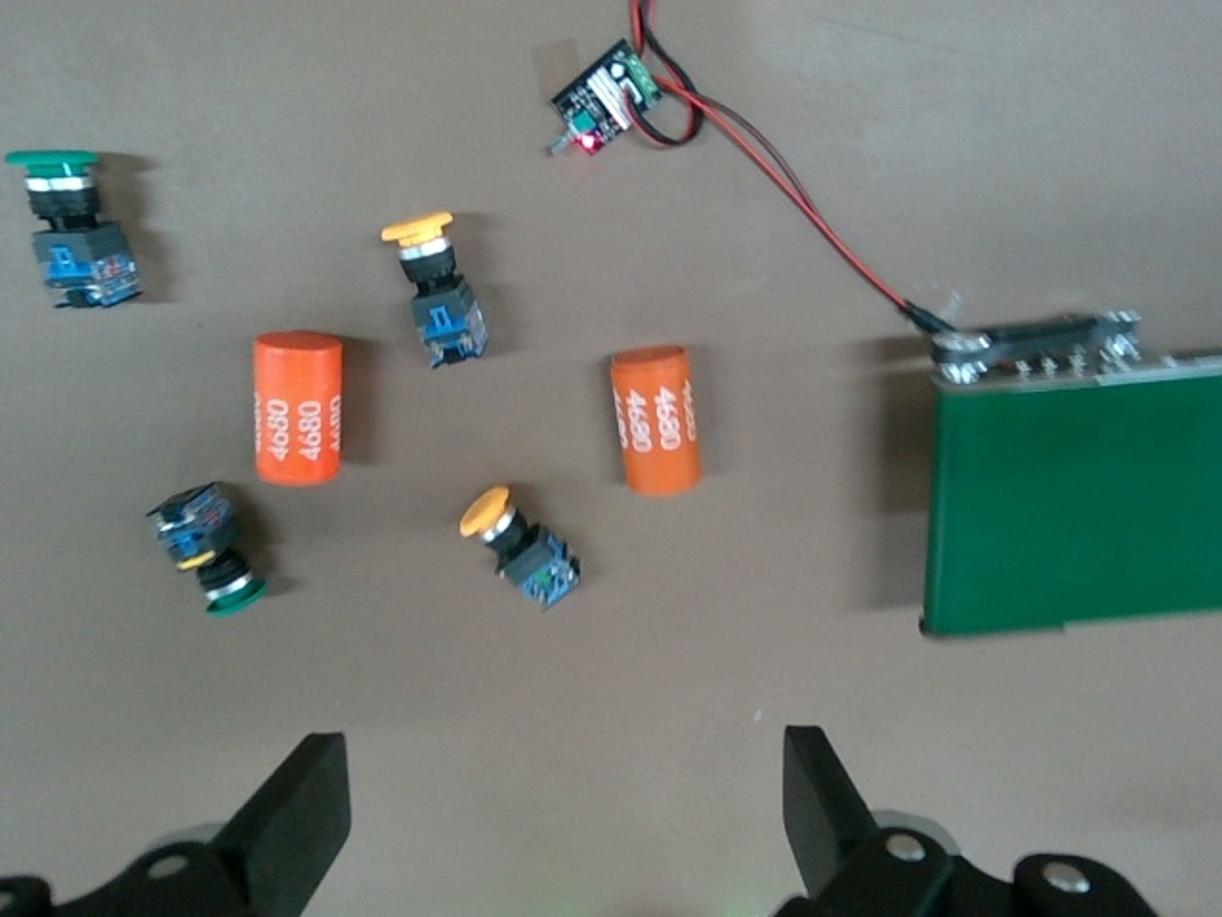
[request] Which side of the frame, right or left, is free of the orange cylinder at (x=298, y=363)?
[reply] right
[request] For someone facing the lens head-on, which arm, right or left, could reach the orange cylinder at (x=298, y=363) without crossing their body?
[reply] right
